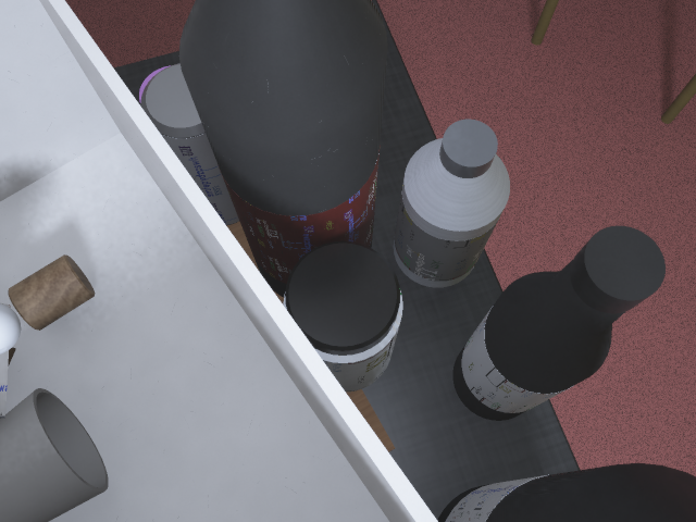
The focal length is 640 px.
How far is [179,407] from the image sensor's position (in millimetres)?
447

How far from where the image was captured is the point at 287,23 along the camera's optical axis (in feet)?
0.747

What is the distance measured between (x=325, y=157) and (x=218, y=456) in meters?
0.248

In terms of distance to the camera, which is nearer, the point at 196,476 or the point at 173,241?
the point at 196,476

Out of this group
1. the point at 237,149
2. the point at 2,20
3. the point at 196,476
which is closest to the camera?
the point at 237,149

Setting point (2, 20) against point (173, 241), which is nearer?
point (2, 20)

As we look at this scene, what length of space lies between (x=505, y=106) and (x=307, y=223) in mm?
1381

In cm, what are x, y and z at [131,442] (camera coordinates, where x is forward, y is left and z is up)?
(43.9, 14.8, -12.3)

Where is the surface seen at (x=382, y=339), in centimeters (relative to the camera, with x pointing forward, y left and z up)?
(35.1, -1.9, -4.3)

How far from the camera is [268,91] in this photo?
0.244 m

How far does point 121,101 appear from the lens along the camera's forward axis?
0.280 meters

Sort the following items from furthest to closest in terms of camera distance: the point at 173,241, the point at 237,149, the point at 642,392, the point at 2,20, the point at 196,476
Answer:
the point at 642,392 → the point at 173,241 → the point at 196,476 → the point at 2,20 → the point at 237,149

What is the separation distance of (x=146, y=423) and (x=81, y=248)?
0.476 ft

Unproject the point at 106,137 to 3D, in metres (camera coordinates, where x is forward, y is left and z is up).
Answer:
(0.520, 0.195, 0.100)

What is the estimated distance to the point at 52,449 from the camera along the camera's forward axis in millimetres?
365

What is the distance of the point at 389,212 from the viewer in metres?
0.502

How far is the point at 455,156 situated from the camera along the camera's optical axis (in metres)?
0.347

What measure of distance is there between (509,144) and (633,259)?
138.4 centimetres

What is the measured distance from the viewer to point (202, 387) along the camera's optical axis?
1.482ft

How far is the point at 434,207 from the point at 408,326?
12.2cm

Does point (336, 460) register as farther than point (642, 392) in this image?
No

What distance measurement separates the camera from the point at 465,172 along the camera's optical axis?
13.80 inches

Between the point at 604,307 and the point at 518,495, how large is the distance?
84mm
